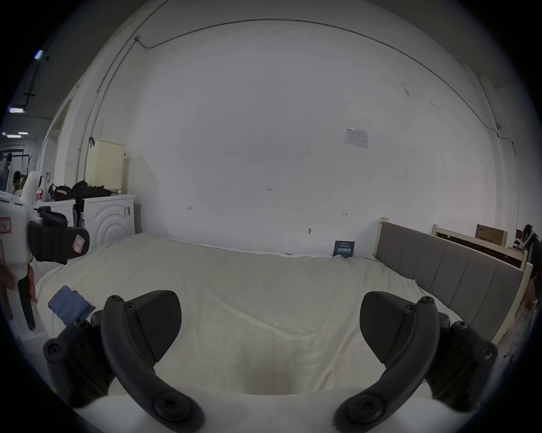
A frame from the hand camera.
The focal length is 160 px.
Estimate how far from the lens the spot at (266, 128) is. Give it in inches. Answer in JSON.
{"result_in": 44.0}
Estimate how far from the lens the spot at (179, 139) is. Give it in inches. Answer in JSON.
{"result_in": 46.0}
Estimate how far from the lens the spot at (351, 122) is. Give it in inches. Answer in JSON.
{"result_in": 41.8}
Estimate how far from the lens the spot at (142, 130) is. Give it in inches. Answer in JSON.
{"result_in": 46.3}
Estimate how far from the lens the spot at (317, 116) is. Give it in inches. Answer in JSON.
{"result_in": 42.4}
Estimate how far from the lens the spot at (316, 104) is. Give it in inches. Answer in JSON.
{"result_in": 41.8}
